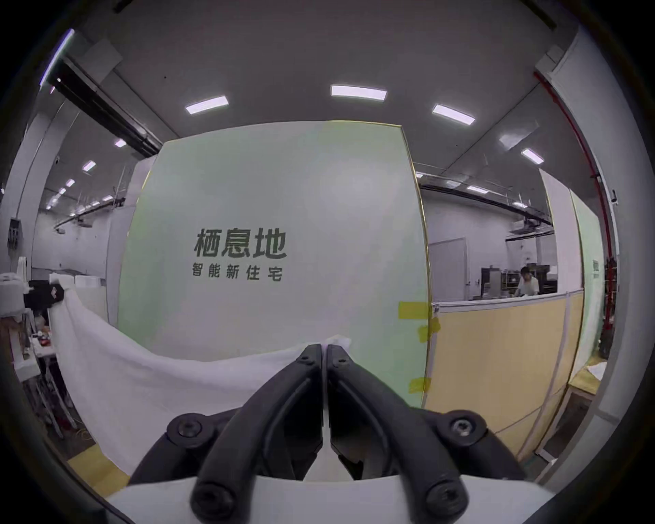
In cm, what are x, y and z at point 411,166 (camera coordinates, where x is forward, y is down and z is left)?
(62.0, -35.3, -30.8)

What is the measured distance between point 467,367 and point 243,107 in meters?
5.61

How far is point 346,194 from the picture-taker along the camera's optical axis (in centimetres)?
58.5

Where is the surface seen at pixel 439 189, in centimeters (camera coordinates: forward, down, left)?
(427.1, -188.0, -288.2)

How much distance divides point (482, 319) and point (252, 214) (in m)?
0.84

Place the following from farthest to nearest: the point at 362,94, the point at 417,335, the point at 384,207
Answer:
1. the point at 362,94
2. the point at 384,207
3. the point at 417,335

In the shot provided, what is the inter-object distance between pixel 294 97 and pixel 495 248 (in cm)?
809.5

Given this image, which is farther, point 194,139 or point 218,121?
point 218,121

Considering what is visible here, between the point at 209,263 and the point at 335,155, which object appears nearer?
the point at 209,263

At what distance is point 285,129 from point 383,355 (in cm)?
85.7

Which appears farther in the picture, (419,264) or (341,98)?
(341,98)

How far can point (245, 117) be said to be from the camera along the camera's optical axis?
3735 millimetres

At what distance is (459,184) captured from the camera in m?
5.14

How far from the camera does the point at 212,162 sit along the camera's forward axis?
1.968ft

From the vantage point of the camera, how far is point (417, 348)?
0.49 m

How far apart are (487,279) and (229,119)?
9.55m

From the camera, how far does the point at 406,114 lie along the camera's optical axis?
3565mm

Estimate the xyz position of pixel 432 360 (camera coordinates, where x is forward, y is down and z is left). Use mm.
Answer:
(491, 298, -320)

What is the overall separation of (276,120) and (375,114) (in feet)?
8.16

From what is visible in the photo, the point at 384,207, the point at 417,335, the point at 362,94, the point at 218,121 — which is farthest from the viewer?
the point at 218,121

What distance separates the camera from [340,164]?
0.61 metres

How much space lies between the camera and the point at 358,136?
642 millimetres

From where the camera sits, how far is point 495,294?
545.5 centimetres
